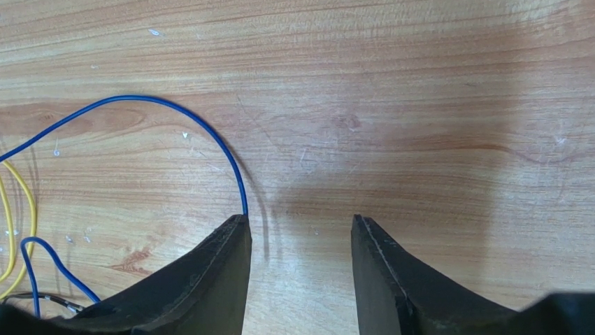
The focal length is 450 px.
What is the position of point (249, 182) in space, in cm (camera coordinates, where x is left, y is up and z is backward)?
(1.8, -0.6, -16.7)

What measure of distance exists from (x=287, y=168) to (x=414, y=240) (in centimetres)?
5.0

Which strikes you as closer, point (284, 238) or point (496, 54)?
point (496, 54)

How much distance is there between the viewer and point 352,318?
0.161 metres

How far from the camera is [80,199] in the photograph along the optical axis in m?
0.200

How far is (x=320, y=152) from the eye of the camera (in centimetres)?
15.5

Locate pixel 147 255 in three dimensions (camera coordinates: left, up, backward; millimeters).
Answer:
(64, -37, -191)

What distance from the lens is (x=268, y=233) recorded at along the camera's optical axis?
168 mm

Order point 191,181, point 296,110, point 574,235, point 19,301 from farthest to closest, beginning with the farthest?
point 19,301 → point 191,181 → point 296,110 → point 574,235

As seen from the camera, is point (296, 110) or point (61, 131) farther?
point (61, 131)

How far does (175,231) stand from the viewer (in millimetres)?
183

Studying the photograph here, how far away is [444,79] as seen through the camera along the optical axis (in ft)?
0.451

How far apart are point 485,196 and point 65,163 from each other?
172 millimetres

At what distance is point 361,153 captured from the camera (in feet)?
0.493

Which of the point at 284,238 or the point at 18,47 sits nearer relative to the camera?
the point at 284,238

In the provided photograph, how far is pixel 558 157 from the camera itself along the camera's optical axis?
129mm

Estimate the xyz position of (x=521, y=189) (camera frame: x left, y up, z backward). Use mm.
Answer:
(-67, -7, -134)

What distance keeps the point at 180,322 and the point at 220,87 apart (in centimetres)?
11.2

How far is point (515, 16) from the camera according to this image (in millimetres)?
128

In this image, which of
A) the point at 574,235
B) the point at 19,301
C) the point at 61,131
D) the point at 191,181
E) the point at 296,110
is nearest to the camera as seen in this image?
the point at 574,235

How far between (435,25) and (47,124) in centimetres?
16.7

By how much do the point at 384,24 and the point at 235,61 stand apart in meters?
0.054

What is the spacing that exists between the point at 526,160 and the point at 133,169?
0.146 metres
